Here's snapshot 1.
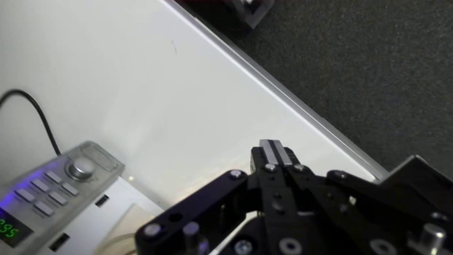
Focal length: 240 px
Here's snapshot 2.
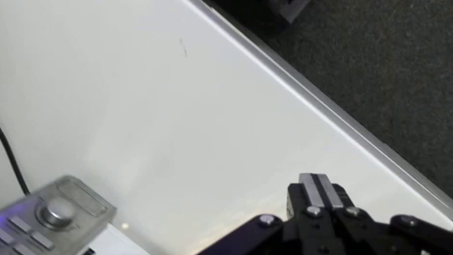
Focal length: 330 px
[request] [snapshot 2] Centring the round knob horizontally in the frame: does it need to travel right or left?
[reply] right
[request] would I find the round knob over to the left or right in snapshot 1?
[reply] left
